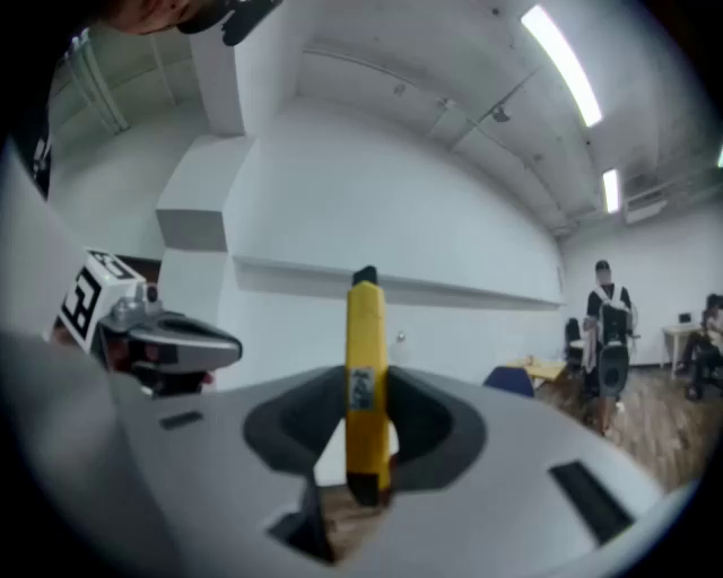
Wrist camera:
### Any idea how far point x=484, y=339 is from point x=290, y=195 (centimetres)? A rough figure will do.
~199 centimeters

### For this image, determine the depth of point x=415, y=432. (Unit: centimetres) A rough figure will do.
~8 centimeters

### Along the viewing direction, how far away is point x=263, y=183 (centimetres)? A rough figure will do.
~80 centimeters

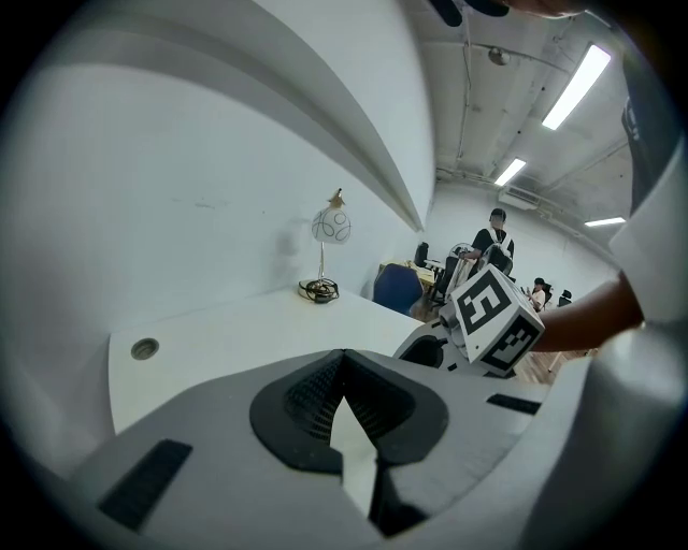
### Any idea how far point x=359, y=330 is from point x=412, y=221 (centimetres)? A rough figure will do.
~302 centimeters

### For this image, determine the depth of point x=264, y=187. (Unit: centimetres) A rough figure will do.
~45 centimeters

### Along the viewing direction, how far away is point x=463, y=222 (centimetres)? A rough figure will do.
~383 centimeters

